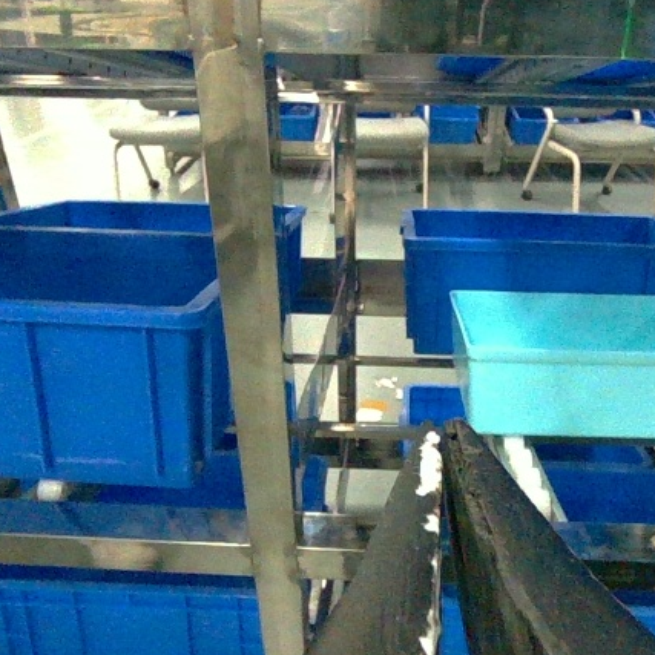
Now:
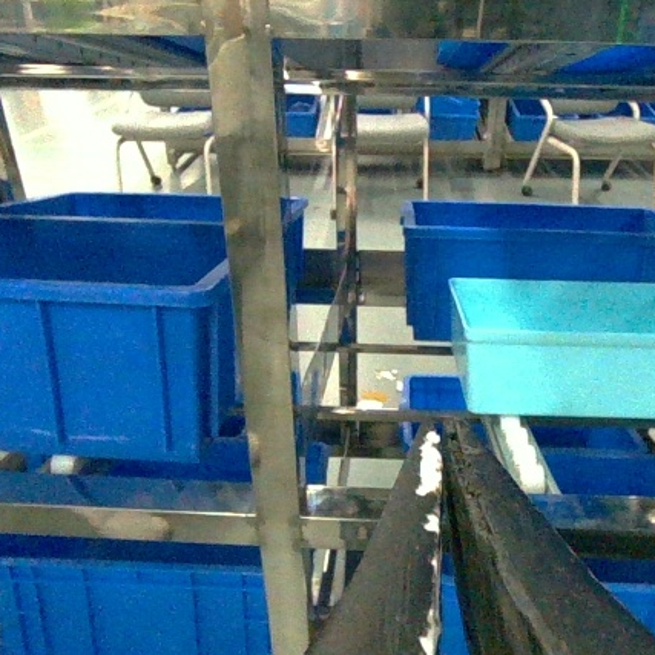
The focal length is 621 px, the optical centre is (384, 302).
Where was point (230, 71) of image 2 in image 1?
[220, 81]
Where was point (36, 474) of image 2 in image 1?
[22, 501]
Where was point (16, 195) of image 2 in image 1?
[8, 203]
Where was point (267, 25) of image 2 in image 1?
[259, 38]
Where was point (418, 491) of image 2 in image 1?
on the gripper
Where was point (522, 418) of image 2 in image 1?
[526, 437]
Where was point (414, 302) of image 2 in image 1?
[415, 315]
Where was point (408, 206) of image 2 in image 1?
[408, 215]
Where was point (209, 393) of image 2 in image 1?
[202, 416]
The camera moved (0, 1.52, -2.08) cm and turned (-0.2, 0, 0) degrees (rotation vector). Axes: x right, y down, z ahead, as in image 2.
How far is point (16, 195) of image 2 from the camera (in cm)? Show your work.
Same point in image 1: (8, 203)
Lens distortion: small
Corrected for the turn = (8, 203) rotated by (0.2, 0, 0) degrees = (8, 201)
Disparity in x = 8 - 16 = -8 px, too small to triangulate
Depth ≈ 117.9 cm
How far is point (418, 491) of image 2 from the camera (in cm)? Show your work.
Same point in image 1: it moves with the camera, so can't triangulate
Depth ≈ 7.9 cm
